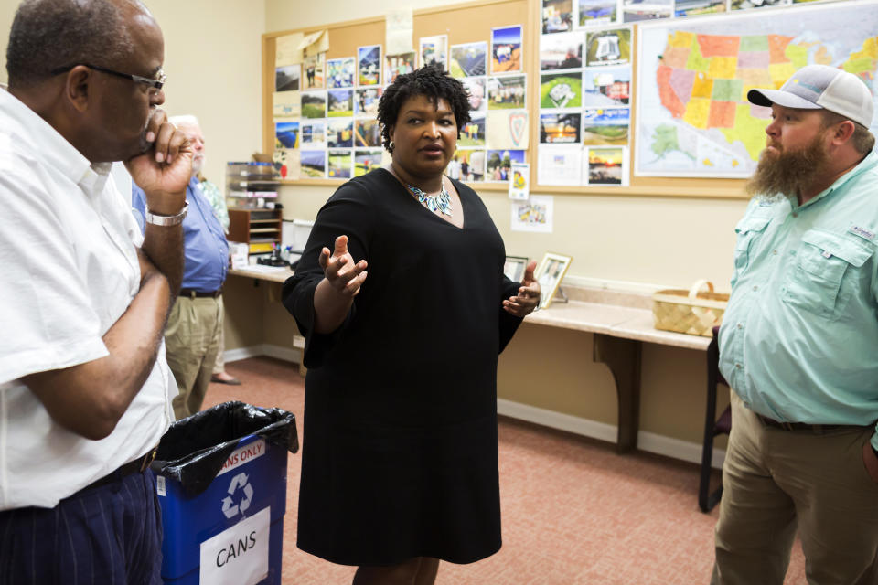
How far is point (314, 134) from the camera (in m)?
4.992
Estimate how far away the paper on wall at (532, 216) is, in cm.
395.5
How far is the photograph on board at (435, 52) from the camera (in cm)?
423.8
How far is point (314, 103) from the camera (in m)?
4.969
